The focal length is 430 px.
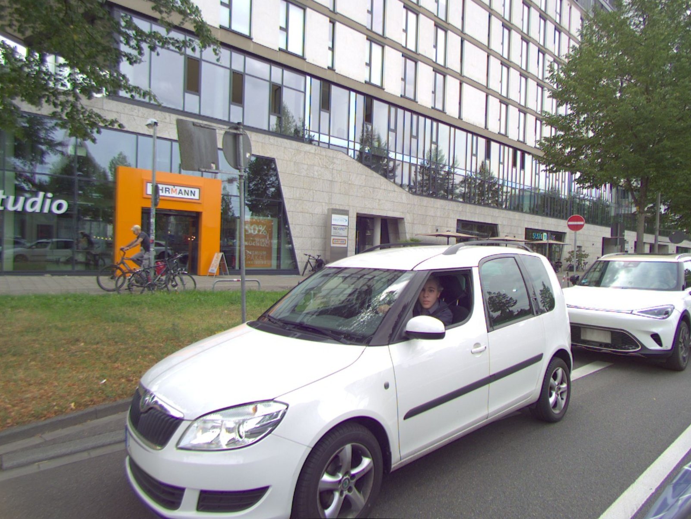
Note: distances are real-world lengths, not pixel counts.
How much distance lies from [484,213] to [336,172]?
47.2 ft

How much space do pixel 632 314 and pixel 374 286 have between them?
393 centimetres

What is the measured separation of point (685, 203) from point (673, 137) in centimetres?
1299

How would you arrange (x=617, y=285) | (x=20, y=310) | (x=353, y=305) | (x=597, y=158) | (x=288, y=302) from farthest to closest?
(x=597, y=158) → (x=20, y=310) → (x=617, y=285) → (x=353, y=305) → (x=288, y=302)

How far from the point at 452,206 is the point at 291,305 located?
2737cm

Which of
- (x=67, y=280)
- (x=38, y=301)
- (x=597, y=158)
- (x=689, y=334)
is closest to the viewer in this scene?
(x=689, y=334)

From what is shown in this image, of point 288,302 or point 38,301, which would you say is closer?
point 288,302

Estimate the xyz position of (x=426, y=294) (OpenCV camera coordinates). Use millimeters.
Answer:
(654, 273, 3440)

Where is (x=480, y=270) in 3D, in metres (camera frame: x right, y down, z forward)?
(1.07, 0.08, 3.41)

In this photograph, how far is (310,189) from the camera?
2209 centimetres

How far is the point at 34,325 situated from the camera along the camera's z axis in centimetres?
683

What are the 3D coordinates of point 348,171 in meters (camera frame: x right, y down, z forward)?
(0.18, -4.67, 23.61)

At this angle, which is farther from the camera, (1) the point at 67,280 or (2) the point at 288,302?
(1) the point at 67,280

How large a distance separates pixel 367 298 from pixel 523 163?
35837 mm

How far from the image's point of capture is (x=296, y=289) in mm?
3671

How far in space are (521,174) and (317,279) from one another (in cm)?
3607

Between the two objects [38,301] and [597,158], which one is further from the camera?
[597,158]

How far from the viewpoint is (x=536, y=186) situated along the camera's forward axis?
3758 centimetres

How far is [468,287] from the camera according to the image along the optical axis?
3482 millimetres

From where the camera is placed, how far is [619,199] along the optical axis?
183 ft

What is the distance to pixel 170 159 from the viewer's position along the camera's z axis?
57.8 feet

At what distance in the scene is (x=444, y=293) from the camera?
11.7 feet

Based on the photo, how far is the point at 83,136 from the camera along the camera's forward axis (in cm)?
684
